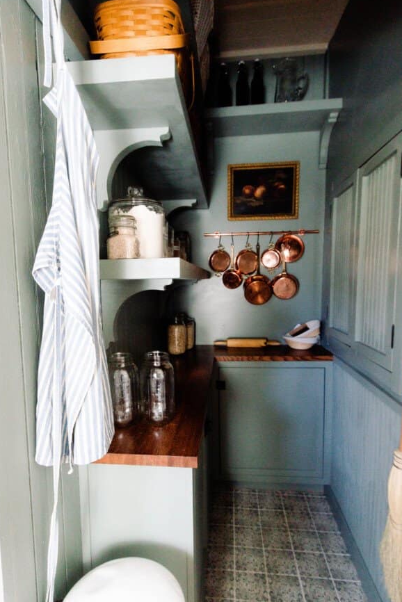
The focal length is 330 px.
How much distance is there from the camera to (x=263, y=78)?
7.69 feet

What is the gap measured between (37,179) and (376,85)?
1.44 meters

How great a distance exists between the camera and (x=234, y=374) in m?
2.07

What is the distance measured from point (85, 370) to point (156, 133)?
2.30 feet

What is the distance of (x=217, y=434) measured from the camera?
2.10 metres

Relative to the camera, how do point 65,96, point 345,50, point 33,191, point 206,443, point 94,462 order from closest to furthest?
point 65,96 → point 33,191 → point 94,462 → point 206,443 → point 345,50

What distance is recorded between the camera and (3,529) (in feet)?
1.96

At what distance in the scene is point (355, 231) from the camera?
5.53 ft

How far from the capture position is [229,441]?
212cm

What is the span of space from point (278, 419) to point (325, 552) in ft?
2.26

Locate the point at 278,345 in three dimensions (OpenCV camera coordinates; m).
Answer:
(0.55, 0.32, 2.37)

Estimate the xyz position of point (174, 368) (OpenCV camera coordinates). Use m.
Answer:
(-0.14, 0.37, 1.78)

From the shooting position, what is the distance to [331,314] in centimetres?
212

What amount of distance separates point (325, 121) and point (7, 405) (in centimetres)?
233

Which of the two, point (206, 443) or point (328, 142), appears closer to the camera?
point (206, 443)

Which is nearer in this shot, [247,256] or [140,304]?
[140,304]

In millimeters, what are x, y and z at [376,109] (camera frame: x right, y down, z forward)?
(732, -799, 1452)

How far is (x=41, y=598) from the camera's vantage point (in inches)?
28.3

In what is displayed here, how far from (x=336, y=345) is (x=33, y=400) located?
1746 mm

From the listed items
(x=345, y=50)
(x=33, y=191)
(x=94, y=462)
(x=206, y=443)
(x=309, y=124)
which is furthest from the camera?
(x=309, y=124)

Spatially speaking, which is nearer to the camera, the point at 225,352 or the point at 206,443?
the point at 206,443

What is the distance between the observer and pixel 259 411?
208 cm

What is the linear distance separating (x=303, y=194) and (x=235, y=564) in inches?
87.8
